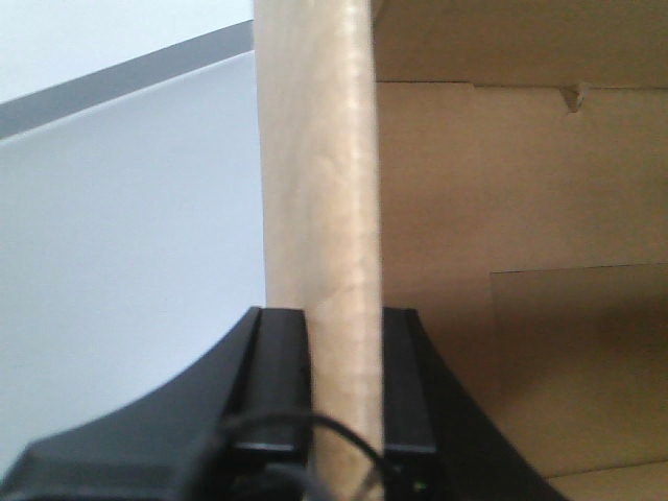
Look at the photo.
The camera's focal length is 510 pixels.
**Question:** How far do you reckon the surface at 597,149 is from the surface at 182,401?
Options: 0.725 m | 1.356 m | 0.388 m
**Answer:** 0.388 m

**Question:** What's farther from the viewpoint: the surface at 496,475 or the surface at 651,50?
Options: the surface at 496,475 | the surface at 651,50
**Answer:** the surface at 651,50

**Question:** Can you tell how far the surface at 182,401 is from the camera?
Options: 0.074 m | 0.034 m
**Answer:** 0.074 m

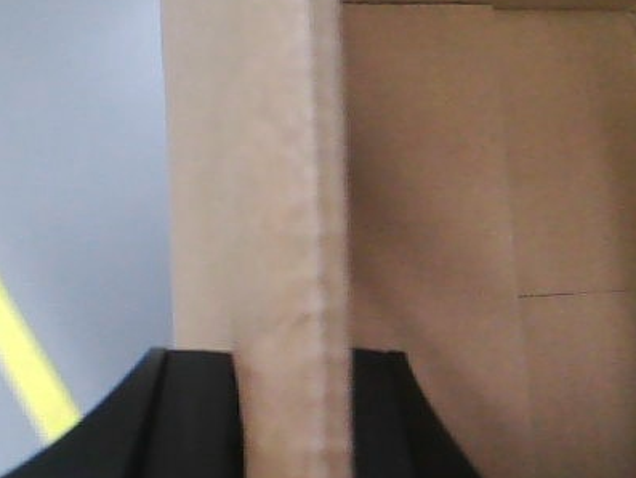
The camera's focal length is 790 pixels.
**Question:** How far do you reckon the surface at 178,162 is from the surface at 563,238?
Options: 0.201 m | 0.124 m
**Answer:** 0.201 m

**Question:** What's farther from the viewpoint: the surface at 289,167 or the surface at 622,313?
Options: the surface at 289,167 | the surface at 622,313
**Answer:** the surface at 622,313

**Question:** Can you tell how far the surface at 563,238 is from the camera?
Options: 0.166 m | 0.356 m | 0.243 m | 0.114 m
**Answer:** 0.356 m

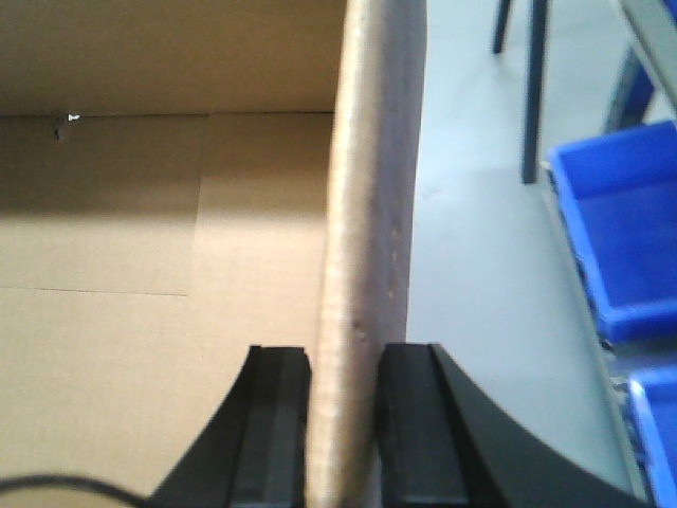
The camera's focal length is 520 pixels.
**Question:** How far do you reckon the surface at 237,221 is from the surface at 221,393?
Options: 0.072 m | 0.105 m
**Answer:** 0.105 m

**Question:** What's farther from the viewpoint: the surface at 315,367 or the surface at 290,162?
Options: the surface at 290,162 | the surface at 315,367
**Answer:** the surface at 290,162

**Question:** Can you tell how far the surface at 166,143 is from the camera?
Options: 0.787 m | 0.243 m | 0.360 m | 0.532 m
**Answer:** 0.360 m

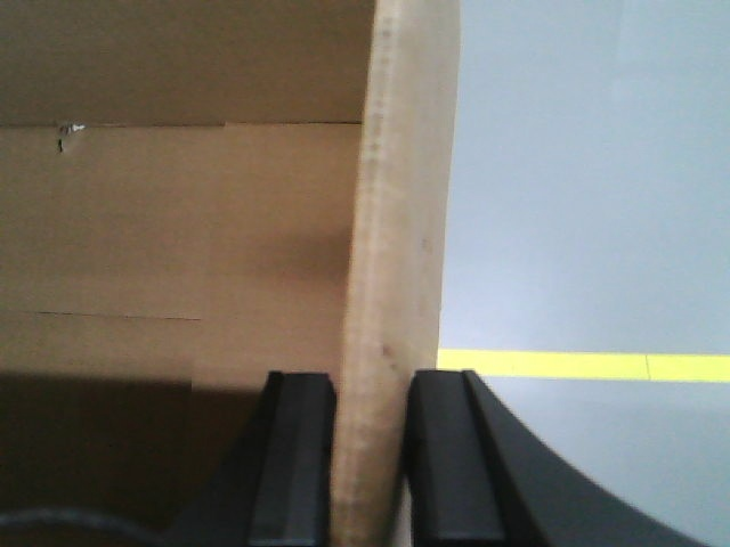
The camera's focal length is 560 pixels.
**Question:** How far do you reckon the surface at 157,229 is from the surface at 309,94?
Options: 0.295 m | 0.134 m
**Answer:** 0.134 m

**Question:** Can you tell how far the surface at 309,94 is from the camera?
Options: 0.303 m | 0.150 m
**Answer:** 0.303 m

